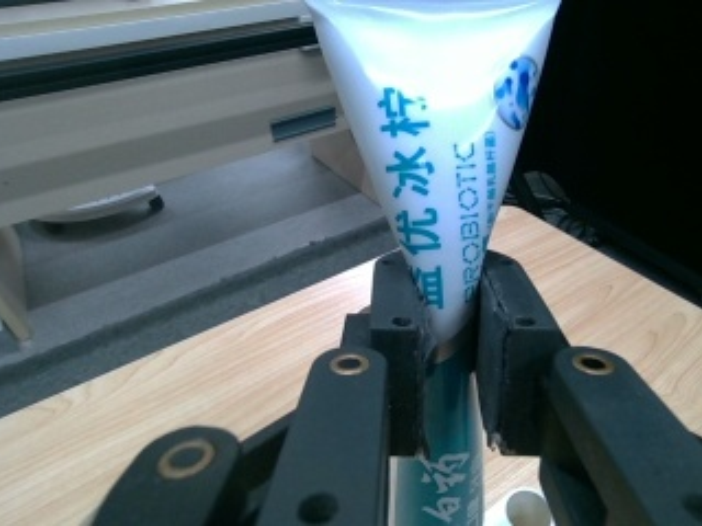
- Is the toothpaste tube @ <428, 141> in excess of 2 inches from the lens? Answer yes or no.
- yes
- Going by depth from the camera, is the surface at <270, 154> the nearer one relative to the surface at <406, 375>? Answer yes or no.
- no
- What's the distance to the surface at <529, 332> from the camera position?
- About 2.9 inches.
- By how much does the camera's distance to the surface at <84, 474> exceed its distance to the surface at <404, 338>?
- 10.6 inches, approximately.
- Depth of the surface at <180, 233> from the viewer?
- Approximately 67.5 inches.
- What distance is the surface at <176, 332> from the camera at?
- I'd say 51.9 inches.
